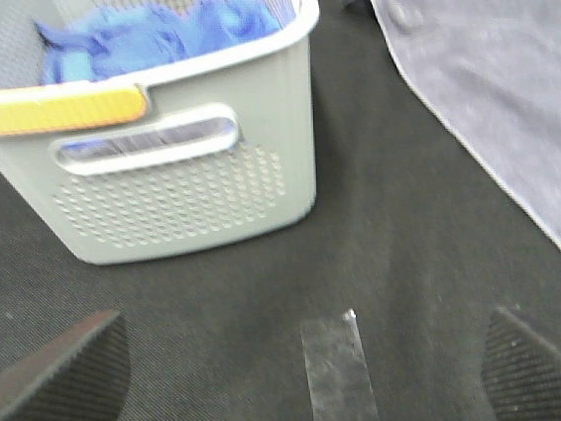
- What left-right and up-down translation of the end effector aligns it with the yellow strip, leaving depth alone in mm? Tell me briefly.
- 126 mm left and 32 mm up, then it's aligned.
- How long is a straight line from the fingertips to the grey perforated basket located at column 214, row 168 in mm? Answer in a sentence.
- The gap is 259 mm.
- Tell me how much farther the gripper must advance to line up with the yellow strip. Use mm. Tell me briefly.
- 189 mm forward.
